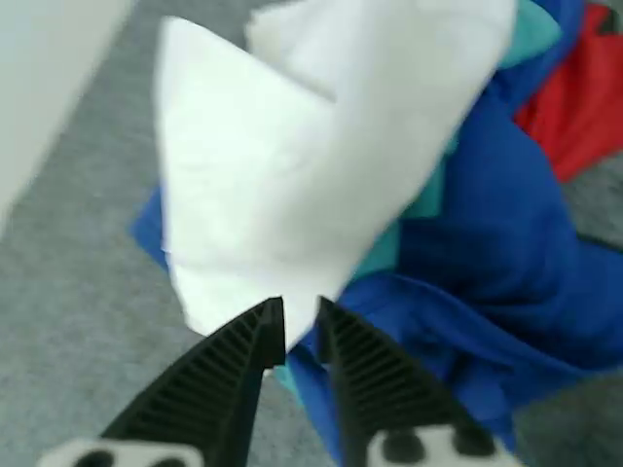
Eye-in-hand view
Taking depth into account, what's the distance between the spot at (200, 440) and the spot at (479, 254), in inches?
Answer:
7.3 in
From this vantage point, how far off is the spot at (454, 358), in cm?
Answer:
22.3 cm
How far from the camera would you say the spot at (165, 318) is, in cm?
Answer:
33.8 cm
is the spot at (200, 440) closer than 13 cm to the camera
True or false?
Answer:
true
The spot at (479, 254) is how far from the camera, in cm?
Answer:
22.9 cm
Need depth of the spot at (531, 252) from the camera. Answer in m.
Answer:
0.221 m
